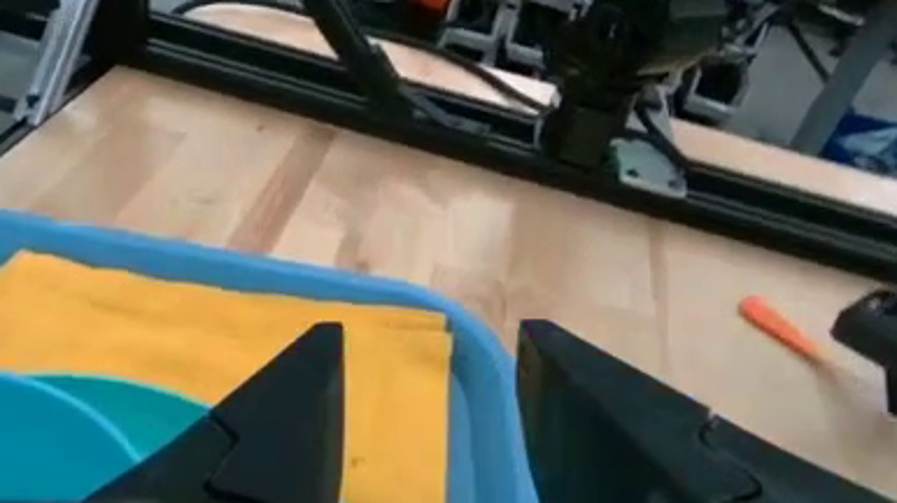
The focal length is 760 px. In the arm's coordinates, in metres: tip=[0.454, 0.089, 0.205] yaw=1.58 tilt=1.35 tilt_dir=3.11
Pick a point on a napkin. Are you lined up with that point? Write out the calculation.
Napkin: at (236, 345)
Going straight down, the gripper lands: below the image
Gap right in the image: about -0.038 m
Gap up in the image: about 0.193 m
Image right, in the arm's axes = (cos(yaw), sin(yaw)) = (cos(1.58), sin(1.58)) = (-0.009, 1.000)
Image up, in the arm's axes = (-sin(yaw), cos(yaw)) = (-1.000, -0.009)
Move = gap right * image right + gap up * image up = -0.038 * (-0.009, 1.000) + 0.193 * (-1.000, -0.009) = (-0.193, -0.040) m
New position = tip + move = (0.454, 0.089) + (-0.193, -0.040) = (0.261, 0.049) m
Distance to move = sqrt((-0.193)^2 + (-0.040)^2) = 0.197 m
Lined up (within 0.02 m)? 0.197 >= 0.02, so no
